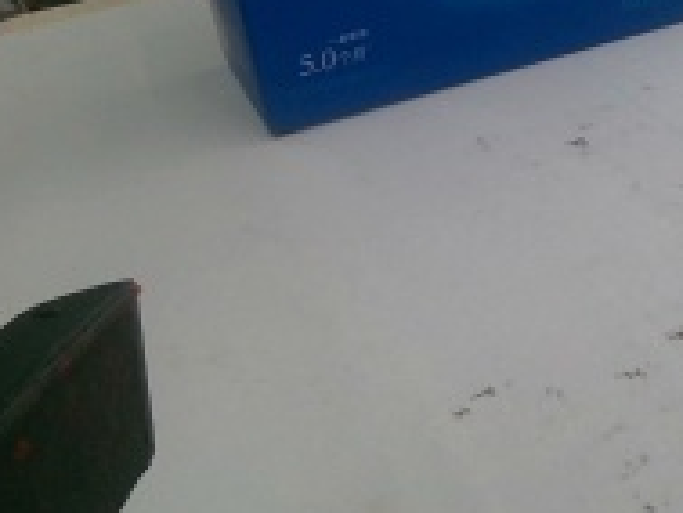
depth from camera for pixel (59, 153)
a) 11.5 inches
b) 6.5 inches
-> a
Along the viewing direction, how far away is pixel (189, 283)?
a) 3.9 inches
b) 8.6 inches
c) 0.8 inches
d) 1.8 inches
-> b
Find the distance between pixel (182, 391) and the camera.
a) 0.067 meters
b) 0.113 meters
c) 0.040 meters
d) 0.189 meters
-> d
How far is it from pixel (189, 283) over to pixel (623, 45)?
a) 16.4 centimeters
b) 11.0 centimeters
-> a
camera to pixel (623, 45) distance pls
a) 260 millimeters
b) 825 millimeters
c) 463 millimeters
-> a
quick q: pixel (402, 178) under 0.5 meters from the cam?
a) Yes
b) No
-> a
